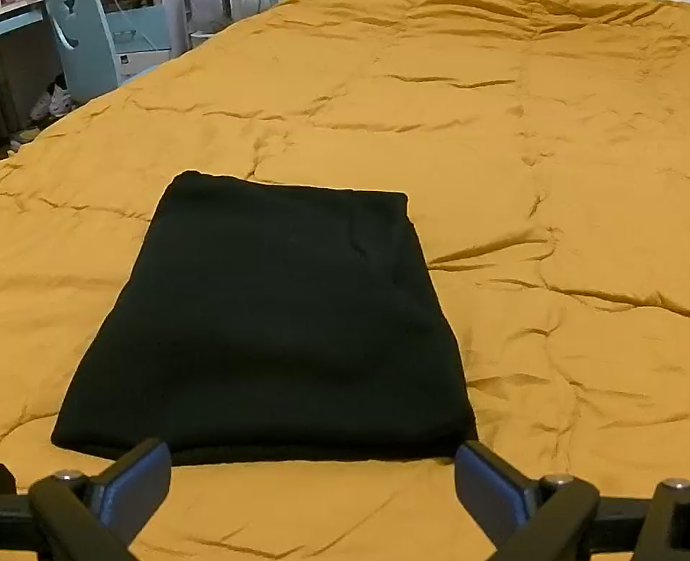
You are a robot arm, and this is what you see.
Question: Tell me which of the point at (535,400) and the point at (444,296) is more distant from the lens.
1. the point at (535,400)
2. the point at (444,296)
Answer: 2.

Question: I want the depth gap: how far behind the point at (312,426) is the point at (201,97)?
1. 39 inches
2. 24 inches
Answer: 2.

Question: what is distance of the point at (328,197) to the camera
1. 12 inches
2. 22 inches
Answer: 2.

